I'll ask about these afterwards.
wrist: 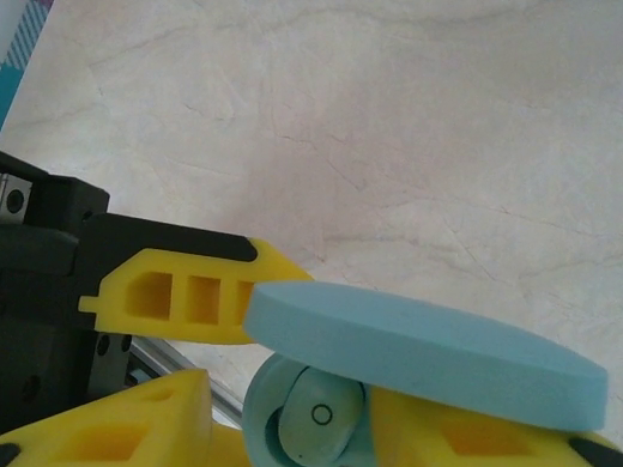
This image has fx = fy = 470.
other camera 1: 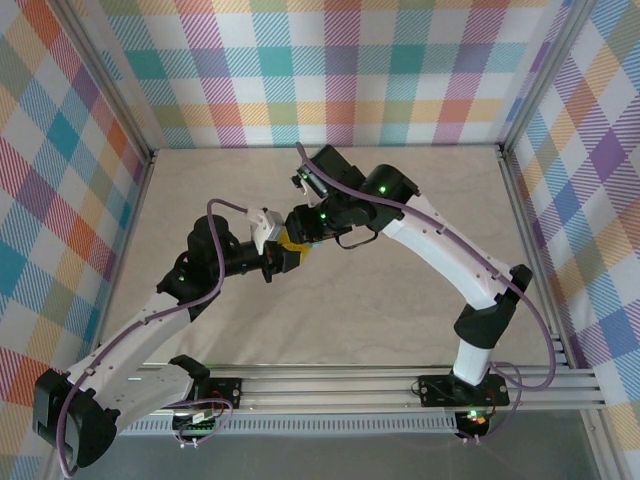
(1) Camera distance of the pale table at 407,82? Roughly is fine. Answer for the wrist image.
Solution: 0.38 metres.
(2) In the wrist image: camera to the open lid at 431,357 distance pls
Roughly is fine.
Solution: 0.07 metres.
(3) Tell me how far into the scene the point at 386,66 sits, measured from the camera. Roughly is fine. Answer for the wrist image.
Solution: 0.39 metres.
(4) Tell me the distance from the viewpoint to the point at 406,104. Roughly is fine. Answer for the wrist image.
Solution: 0.38 metres.
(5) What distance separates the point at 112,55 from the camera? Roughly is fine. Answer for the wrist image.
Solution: 0.48 metres.
